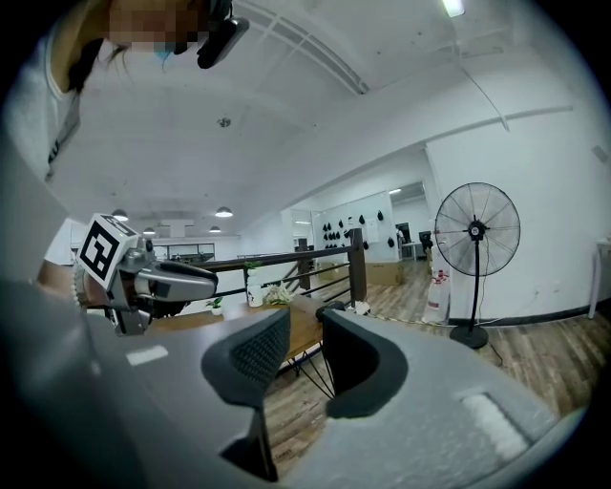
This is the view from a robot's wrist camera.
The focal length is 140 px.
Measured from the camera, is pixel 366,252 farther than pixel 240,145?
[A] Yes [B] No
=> A
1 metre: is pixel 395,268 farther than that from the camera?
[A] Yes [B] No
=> A
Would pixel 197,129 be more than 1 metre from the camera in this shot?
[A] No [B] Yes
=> B
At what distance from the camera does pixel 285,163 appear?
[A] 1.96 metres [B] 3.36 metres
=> B
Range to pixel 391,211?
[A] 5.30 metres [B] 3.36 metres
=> B
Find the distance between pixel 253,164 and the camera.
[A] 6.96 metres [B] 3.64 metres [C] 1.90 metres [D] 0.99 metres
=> B
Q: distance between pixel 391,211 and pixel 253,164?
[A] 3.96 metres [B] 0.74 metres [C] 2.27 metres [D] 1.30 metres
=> A
